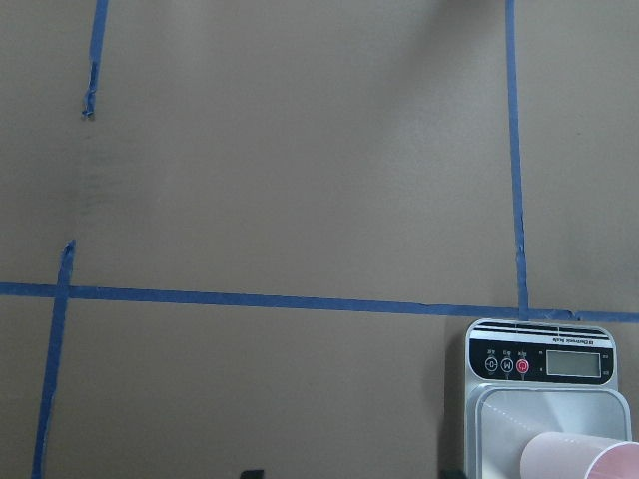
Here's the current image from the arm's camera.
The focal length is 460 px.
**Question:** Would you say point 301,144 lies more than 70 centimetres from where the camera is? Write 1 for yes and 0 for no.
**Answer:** 0

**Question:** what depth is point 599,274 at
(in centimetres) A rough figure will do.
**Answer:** The depth is 45 centimetres.

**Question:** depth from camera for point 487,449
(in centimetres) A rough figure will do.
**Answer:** About 37 centimetres from the camera.

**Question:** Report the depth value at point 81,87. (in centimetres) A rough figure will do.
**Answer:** Roughly 39 centimetres from the viewpoint.

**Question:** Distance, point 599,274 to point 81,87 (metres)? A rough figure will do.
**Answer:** Around 0.51 metres, point to point.

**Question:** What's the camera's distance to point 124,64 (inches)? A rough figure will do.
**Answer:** Estimated at 16 inches.

